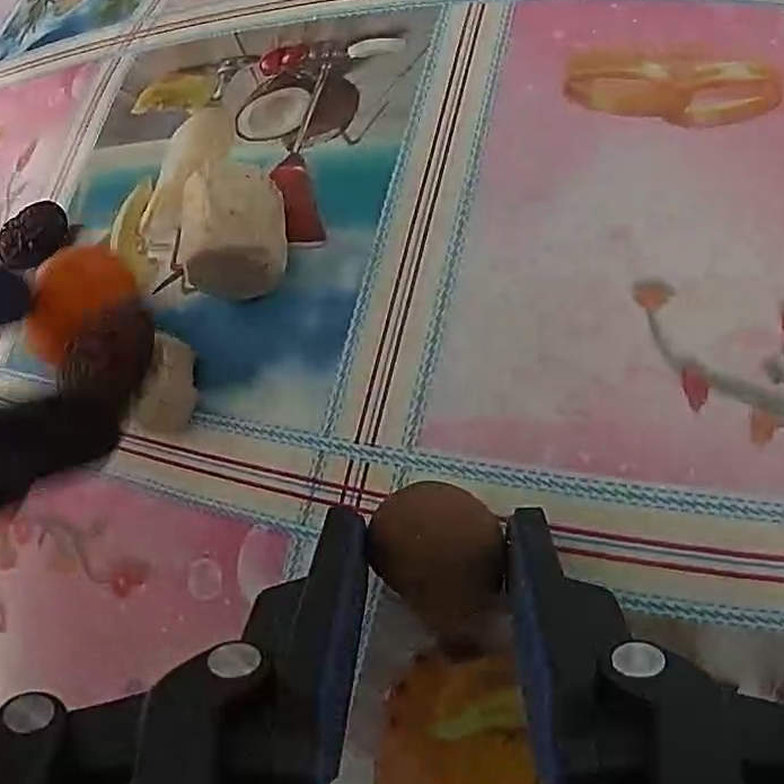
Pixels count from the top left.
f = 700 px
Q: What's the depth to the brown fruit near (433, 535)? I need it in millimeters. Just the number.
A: 115
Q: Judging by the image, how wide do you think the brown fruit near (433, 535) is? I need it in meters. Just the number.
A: 0.027
